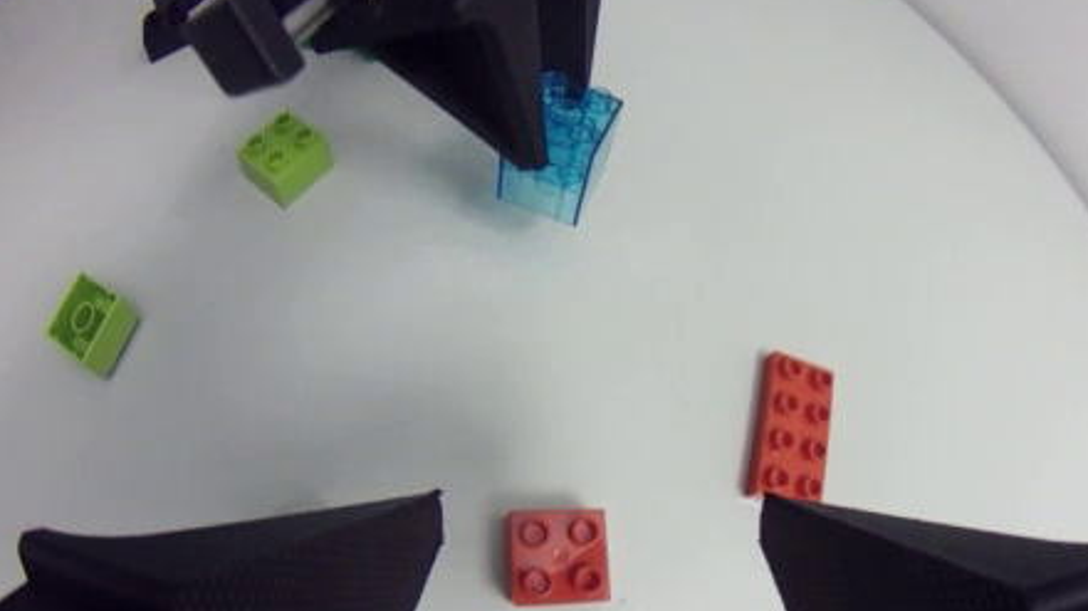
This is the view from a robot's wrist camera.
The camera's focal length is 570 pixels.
Ignore everything else; how wide is the red brick, in centimetres? Reply in plain English.
Around 3.2 centimetres across.
Tell me how far into the scene the red brick sits, measured from the camera. I need it in centimetres. Reply in plain English.
Close to 17.2 centimetres.
